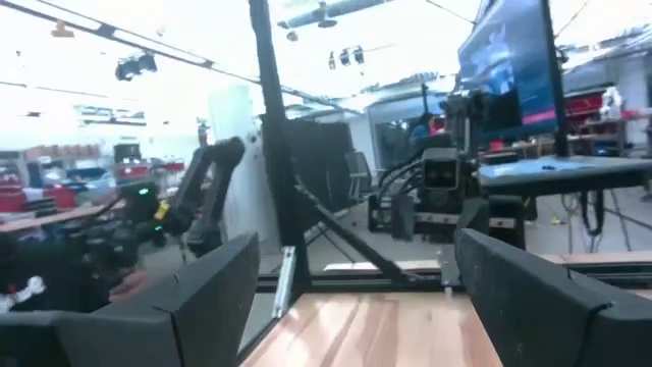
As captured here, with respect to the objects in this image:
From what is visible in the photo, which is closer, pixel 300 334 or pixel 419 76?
pixel 300 334

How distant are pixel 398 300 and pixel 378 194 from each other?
291 mm

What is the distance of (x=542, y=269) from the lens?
7.4 centimetres

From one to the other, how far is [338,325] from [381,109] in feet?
15.10

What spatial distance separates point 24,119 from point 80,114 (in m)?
0.50

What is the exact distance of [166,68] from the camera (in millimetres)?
4138

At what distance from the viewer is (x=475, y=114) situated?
2.088ft

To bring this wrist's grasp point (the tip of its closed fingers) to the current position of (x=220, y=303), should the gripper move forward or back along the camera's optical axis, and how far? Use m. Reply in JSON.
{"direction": "back", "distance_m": 0.033}

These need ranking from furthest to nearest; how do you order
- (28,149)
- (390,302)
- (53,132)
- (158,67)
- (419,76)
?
1. (419,76)
2. (158,67)
3. (53,132)
4. (28,149)
5. (390,302)

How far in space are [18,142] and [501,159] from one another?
411.9cm

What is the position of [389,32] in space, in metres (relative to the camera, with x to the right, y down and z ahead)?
(0.852, -2.112, 4.508)

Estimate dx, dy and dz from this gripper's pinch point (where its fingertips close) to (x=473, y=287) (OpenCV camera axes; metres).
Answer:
(0.032, 0.011, -0.014)

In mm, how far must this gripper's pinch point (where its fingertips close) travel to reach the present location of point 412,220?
308

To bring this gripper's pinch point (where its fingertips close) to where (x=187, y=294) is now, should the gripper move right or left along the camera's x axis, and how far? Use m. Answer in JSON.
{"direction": "left", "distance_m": 0.038}

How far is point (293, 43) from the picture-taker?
473.7 cm

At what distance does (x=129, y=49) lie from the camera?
377.2 cm

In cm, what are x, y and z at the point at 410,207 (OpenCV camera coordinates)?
(10.1, 2.6, 40.6)

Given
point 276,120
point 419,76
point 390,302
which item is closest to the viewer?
point 390,302

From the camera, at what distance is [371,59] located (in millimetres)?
4731

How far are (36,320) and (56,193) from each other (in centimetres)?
363.4

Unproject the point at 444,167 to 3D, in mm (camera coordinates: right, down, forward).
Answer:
(146, -23, 411)

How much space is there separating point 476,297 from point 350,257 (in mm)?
766

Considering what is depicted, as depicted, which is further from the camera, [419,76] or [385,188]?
[419,76]

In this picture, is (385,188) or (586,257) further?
(586,257)

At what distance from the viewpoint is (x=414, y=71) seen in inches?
185.47

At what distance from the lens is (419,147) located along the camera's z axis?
1.513 feet

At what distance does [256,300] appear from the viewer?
2.409 ft
